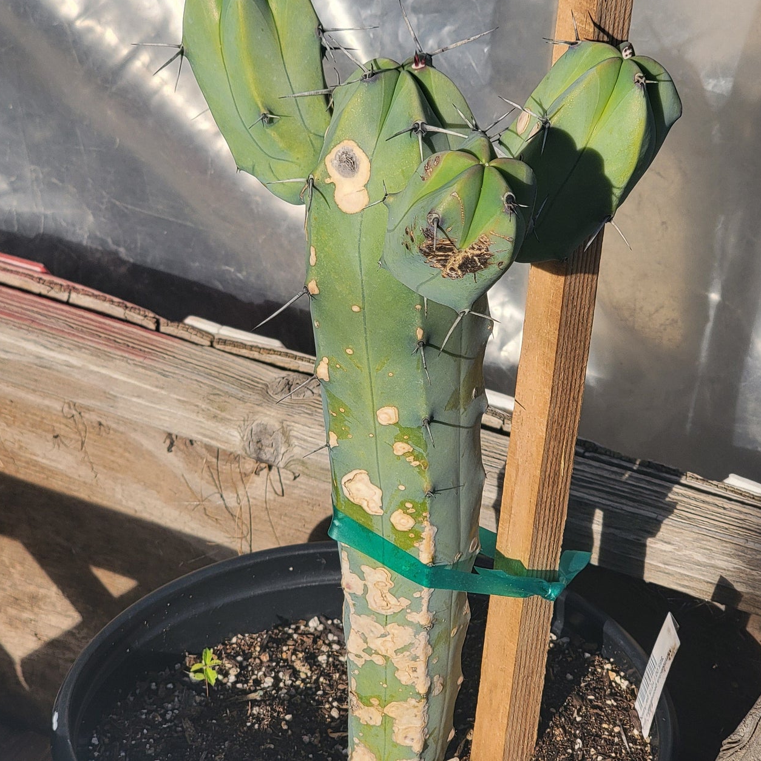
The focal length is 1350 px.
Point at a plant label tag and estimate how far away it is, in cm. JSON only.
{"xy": [656, 672], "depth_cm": 69.0}
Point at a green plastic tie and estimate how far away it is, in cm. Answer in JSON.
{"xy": [459, 569], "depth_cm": 63.0}
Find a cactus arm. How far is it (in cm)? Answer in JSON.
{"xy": [257, 60], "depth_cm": 54.4}
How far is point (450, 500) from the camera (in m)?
0.60
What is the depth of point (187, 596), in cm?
78.0
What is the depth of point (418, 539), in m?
0.61
